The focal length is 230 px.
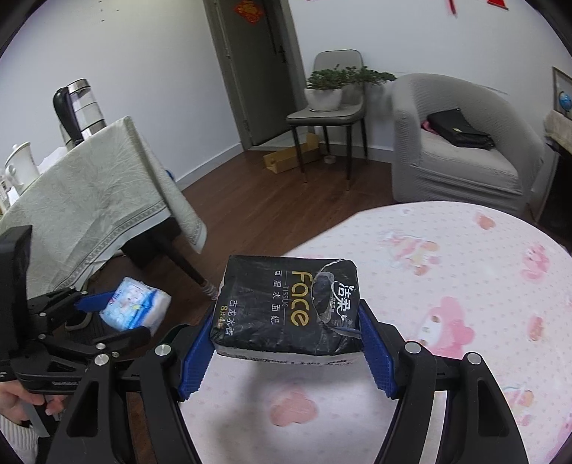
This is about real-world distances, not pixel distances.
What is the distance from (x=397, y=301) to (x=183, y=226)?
560 millimetres

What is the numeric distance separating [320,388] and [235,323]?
0.267ft

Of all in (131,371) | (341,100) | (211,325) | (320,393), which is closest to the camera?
(131,371)

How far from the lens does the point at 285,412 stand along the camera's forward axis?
0.373ft

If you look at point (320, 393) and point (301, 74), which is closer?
point (320, 393)

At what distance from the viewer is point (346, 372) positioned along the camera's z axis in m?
0.128

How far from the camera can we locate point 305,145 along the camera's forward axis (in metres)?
1.673

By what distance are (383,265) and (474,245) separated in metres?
0.113

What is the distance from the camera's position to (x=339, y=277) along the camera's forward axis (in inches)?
4.43

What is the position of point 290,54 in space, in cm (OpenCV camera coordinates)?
(4.8, -212.6, 212.5)

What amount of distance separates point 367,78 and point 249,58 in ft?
4.874

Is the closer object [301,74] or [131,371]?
[131,371]

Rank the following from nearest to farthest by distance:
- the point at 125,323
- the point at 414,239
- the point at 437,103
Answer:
the point at 125,323
the point at 414,239
the point at 437,103

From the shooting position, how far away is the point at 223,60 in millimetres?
1675

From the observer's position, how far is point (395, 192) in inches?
37.36

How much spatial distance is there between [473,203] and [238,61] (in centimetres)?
225.6

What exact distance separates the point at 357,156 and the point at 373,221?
60.44 inches

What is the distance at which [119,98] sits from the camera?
3.714 feet

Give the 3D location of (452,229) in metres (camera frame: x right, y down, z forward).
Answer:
(0.183, -0.005, 0.203)

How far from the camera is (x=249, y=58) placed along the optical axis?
1.831m

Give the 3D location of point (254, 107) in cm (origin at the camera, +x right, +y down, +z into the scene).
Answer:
(-32.8, -130.9, 212.9)

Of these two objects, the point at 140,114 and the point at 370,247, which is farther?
the point at 140,114

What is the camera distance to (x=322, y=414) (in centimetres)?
10.9
